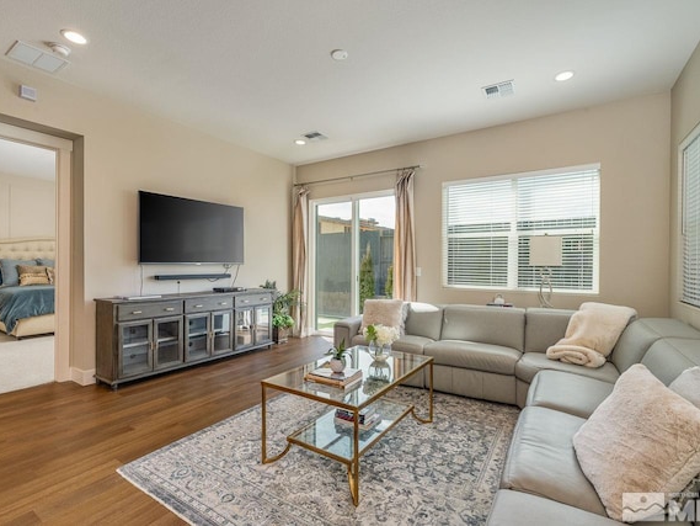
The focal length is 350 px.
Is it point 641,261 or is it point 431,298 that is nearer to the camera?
point 641,261

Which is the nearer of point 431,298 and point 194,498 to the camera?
point 194,498

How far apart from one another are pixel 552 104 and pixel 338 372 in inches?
139

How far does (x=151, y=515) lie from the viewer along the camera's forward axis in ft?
5.60

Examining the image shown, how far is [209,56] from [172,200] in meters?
1.83

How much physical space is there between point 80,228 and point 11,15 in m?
1.81

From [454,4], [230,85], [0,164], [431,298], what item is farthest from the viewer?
[0,164]

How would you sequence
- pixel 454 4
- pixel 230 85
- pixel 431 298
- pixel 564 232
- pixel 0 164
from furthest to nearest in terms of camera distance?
pixel 0 164 → pixel 431 298 → pixel 564 232 → pixel 230 85 → pixel 454 4

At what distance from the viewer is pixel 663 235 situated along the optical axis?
3461mm

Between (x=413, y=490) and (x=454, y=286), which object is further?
(x=454, y=286)

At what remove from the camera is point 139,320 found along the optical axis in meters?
3.54

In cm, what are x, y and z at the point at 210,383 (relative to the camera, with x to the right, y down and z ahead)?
(-142, 123, 359)

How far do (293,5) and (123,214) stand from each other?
2831mm

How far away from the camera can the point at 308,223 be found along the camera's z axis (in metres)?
5.88

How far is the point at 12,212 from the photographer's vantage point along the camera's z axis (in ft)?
21.6

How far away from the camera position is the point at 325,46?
2.70m

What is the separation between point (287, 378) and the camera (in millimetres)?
2298

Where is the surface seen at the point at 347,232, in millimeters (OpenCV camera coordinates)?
(-42, -490, 5617)

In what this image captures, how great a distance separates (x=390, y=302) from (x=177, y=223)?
2663mm

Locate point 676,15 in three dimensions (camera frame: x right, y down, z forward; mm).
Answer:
(2175, -1651, 2366)

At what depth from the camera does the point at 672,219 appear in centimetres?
335

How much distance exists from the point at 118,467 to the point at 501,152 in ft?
15.2

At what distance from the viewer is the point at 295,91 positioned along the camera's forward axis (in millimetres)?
3433
